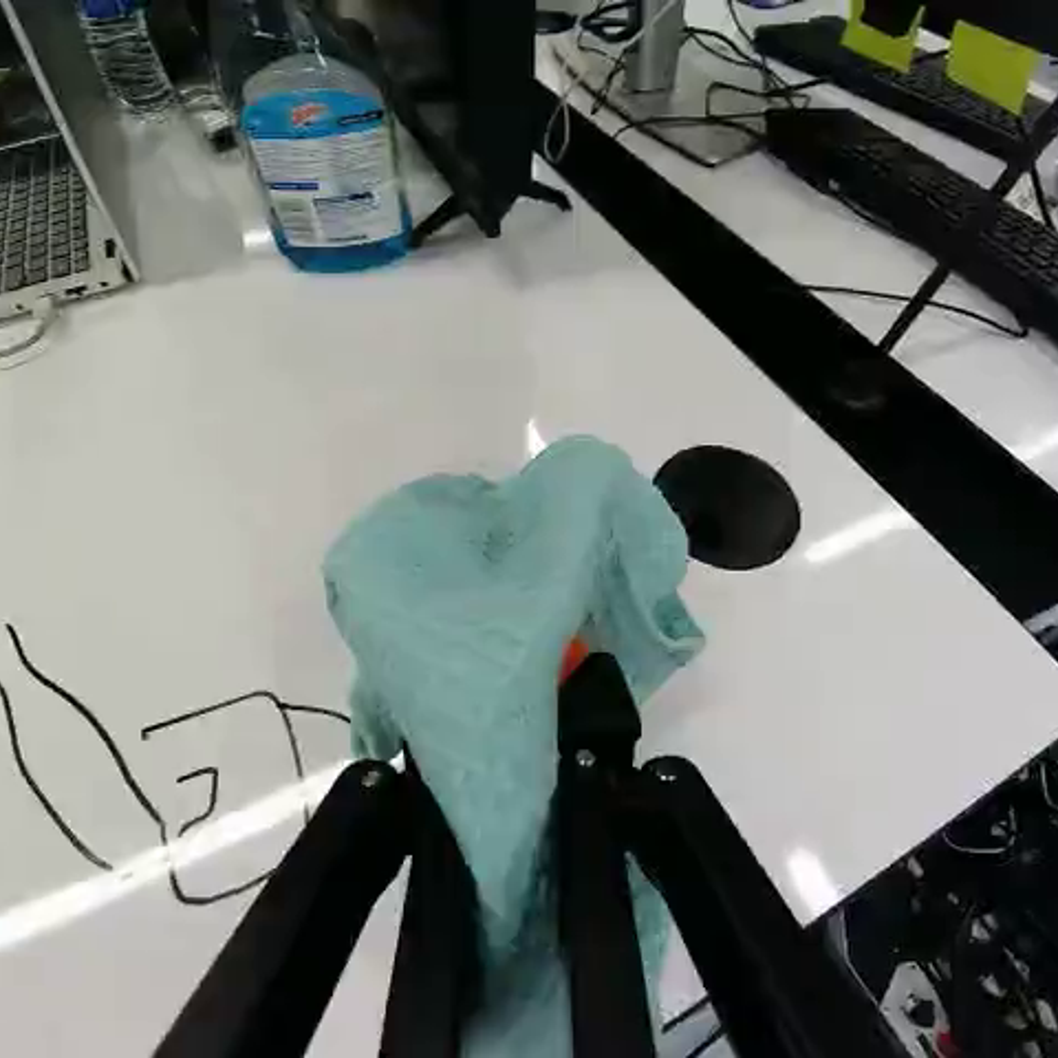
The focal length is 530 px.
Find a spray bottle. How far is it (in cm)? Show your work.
Location: (327, 155)
Edge pixels: (254, 155), (390, 115)
Span in the image = √((390 − 254)² + (155 − 115)²) = 142 px
Physical span ≈ 9.8 cm
Distance from the camera = focal length × physical span / span in the image = 530 × 9.8 / 142 = 36.6 cm
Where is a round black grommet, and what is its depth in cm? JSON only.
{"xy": [730, 508], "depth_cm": 31.8}
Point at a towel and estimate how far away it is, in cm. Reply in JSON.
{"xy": [488, 605], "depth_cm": 13.6}
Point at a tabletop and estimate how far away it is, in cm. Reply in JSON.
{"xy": [239, 486], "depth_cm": 32.4}
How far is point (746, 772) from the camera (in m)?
0.245
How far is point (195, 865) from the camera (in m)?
0.224
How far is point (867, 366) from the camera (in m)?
0.380
